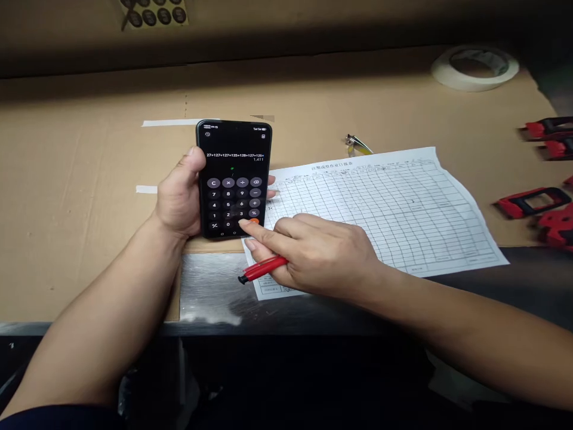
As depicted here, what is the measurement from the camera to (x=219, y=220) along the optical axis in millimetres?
206

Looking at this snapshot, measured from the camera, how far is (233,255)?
23.7 centimetres

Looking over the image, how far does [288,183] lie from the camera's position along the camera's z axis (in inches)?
10.75

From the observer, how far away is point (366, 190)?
295mm

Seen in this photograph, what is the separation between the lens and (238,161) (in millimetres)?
189

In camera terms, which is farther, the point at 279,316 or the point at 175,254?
the point at 279,316

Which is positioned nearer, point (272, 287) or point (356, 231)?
point (356, 231)

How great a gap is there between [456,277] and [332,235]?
217 millimetres

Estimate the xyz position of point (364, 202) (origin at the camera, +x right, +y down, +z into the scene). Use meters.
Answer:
(0.093, -0.022, 0.287)

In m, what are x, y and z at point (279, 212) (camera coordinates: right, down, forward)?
(-0.011, -0.005, 0.261)

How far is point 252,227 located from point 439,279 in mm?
247

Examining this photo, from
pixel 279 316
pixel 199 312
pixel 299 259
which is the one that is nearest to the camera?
pixel 299 259

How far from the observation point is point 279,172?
0.901 feet

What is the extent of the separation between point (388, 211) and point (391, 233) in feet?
0.115

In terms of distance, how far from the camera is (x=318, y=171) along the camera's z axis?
0.284 meters

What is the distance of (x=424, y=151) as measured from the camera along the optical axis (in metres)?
0.336

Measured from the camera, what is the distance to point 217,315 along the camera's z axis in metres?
0.216

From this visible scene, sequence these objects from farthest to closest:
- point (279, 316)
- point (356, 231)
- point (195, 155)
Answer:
point (279, 316)
point (356, 231)
point (195, 155)

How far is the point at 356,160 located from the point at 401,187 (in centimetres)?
7.4

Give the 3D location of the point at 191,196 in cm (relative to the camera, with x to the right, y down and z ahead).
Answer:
(-8.6, -2.2, 15.9)

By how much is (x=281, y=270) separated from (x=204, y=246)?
4.29 inches

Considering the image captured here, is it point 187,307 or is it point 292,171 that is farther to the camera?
point 292,171

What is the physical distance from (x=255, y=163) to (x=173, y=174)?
0.093 meters
